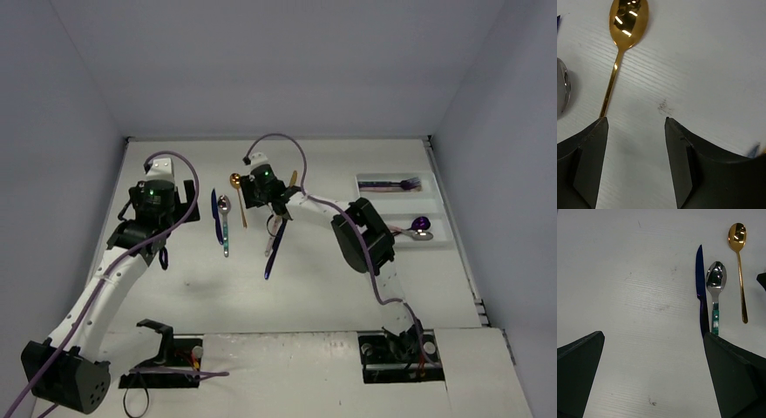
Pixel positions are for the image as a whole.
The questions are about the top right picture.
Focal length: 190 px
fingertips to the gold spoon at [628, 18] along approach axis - 8.6 centimeters
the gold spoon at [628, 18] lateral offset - Left by 0.7 centimeters
